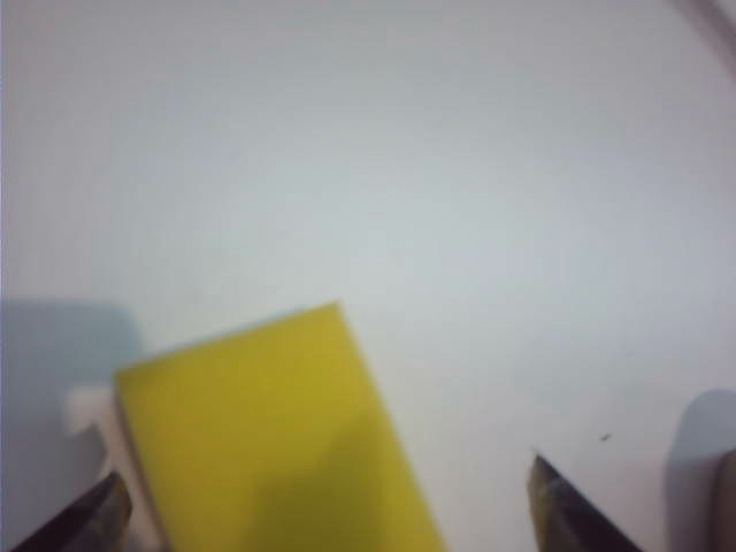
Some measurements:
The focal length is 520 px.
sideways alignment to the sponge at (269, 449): Left by 1 inch.
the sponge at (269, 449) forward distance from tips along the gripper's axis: 2 inches.
